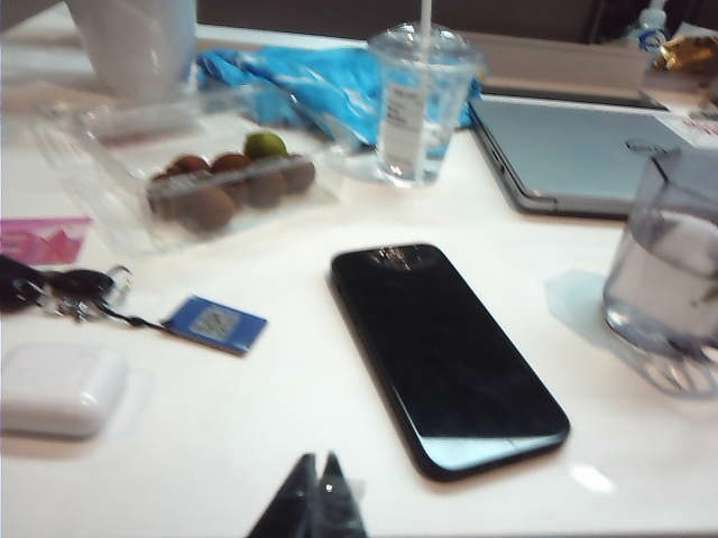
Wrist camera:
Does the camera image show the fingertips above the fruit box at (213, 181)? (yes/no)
No.
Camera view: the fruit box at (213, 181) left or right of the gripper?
Left.
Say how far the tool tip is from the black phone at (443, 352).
Roughly 19.1 cm.
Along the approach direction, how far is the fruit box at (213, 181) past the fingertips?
Roughly 23.5 cm.
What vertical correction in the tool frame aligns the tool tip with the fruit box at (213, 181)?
2.4 cm down.
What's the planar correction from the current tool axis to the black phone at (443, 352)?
4.9 cm right, 9.6 cm down.
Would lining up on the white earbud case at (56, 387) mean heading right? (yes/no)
No.
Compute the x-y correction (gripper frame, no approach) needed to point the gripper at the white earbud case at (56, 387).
12.7 cm left, 7.3 cm down.
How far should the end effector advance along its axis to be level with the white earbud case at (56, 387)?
Roughly 10.4 cm.
